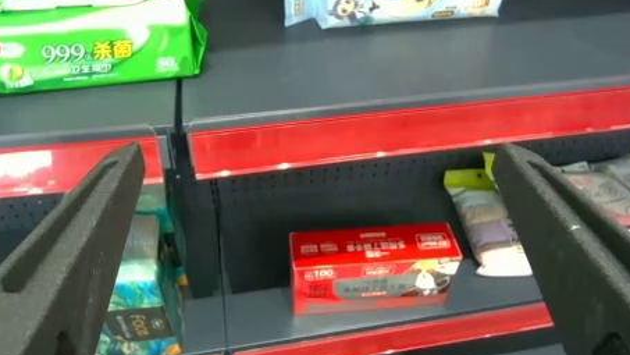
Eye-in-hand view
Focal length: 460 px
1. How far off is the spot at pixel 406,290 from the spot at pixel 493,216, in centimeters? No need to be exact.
Roughly 24 cm
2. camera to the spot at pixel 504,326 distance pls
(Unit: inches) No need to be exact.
Roughly 29 in
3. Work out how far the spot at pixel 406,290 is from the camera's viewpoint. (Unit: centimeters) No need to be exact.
Roughly 69 cm
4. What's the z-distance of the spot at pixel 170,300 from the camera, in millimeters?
Roughly 595 mm
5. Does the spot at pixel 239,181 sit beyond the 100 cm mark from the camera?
No
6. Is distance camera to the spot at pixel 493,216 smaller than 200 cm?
Yes
